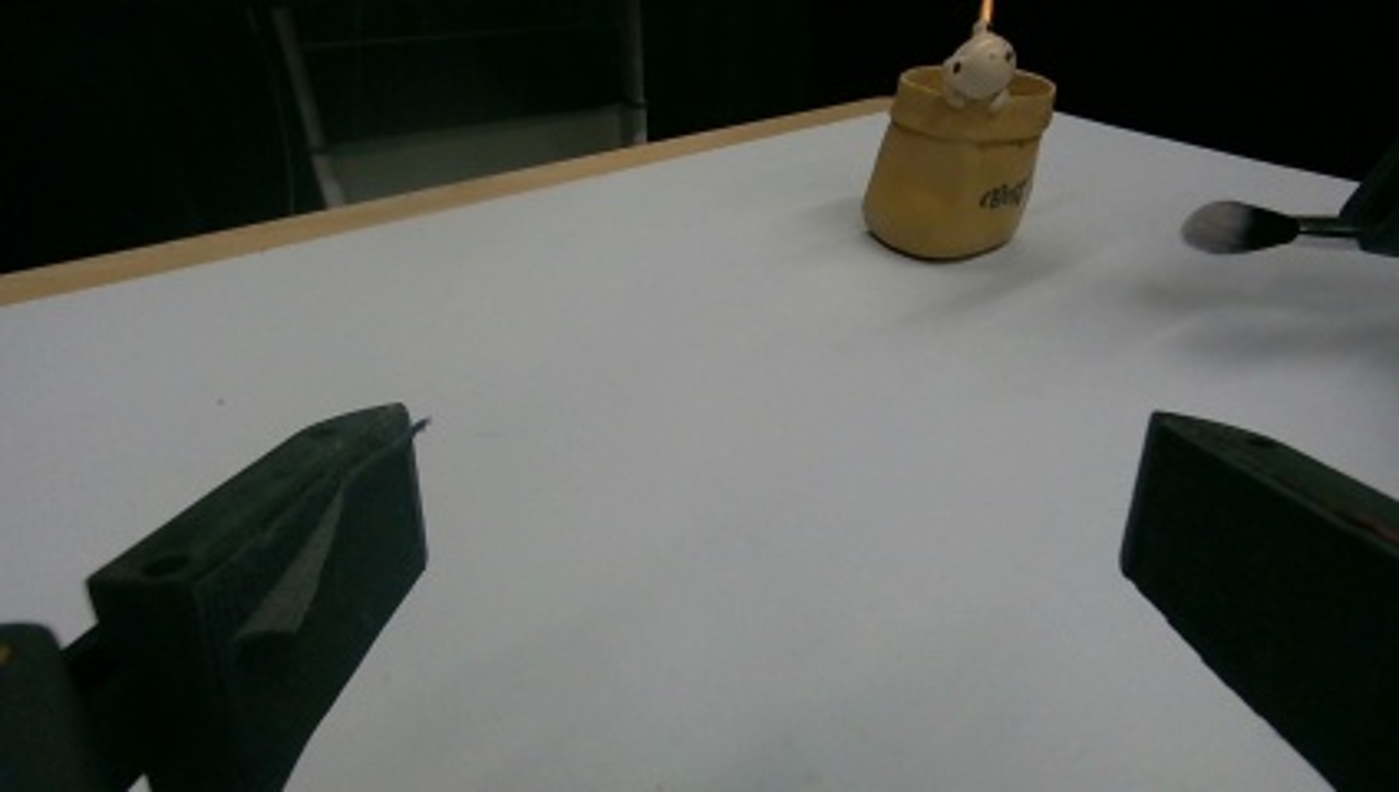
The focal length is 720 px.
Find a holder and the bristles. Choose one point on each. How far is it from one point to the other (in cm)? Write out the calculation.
Holder: at (955, 176), depth: about 33.0 cm
Bristles: at (1235, 229), depth: about 28.0 cm
Difference across the image: about 10.0 cm
Depth difference = 33.0 - 28.0 = 5.0 cm
Distance = sqrt(difference across the image^2 + depth difference^2) = sqrt(10.0^2 + 5.0^2) = 11.2 cm
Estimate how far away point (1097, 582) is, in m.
0.194
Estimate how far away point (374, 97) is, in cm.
150.9
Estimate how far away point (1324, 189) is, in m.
0.451
